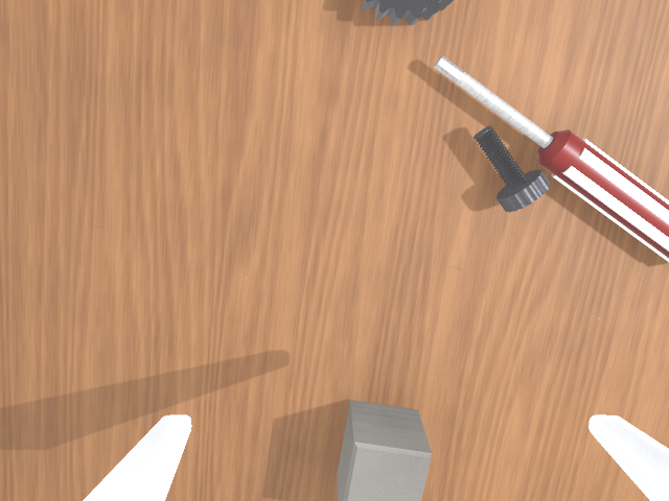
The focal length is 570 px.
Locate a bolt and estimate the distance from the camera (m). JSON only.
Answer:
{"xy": [516, 183], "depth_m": 0.219}

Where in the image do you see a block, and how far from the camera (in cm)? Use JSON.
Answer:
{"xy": [383, 454], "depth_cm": 21.8}

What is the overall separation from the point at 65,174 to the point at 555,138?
0.193 metres

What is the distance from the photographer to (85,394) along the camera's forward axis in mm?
250

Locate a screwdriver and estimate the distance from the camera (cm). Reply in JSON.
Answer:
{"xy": [602, 183], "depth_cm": 21.6}

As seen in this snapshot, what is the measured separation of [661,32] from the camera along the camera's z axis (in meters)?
0.220

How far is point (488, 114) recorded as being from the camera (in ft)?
0.739

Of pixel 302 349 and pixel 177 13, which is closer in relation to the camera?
pixel 177 13

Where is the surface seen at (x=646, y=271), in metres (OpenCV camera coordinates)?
(0.129, 0.009, 0.241)

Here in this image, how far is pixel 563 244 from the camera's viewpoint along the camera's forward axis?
238 mm

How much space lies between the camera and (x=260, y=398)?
0.252m

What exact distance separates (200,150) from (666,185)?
0.187 meters

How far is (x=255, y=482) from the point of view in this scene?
261 mm

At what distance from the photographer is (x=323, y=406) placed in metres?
0.253

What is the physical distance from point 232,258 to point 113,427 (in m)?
0.098

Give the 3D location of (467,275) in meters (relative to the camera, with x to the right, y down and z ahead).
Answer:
(0.055, 0.010, 0.240)

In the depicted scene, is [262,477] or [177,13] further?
[262,477]

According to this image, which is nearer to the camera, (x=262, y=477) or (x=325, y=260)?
(x=325, y=260)

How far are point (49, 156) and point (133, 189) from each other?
0.119ft

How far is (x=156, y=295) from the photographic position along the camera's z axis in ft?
0.787
